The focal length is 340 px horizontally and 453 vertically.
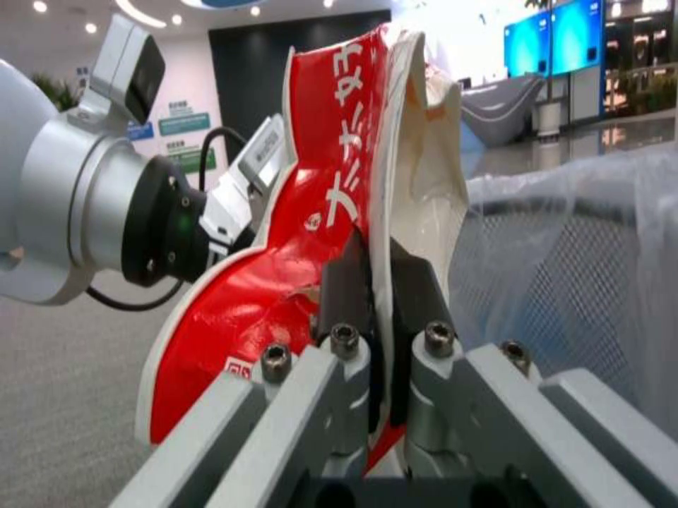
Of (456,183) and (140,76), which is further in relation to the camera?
(140,76)

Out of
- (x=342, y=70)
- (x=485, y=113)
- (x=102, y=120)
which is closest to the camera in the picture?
(x=342, y=70)

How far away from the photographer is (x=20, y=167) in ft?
0.590

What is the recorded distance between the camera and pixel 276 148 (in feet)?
0.752

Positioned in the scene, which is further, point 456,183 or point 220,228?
point 220,228

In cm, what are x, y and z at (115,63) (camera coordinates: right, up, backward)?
(-12.9, 8.2, -19.5)

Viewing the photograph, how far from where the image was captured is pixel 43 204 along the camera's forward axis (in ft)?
0.592

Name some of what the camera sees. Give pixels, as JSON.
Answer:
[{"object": "carton", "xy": [332, 212]}]

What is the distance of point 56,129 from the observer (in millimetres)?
189

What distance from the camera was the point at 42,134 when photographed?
186 mm

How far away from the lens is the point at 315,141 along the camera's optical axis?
156 mm

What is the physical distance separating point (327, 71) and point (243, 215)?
0.093 m

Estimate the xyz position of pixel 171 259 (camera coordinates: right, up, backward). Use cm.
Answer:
(-9.9, -0.3, -20.0)

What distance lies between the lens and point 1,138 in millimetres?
176

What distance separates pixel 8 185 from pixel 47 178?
0.018m

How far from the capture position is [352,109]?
148mm

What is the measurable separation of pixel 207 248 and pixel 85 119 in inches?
3.44

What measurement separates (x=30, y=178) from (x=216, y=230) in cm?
9.5
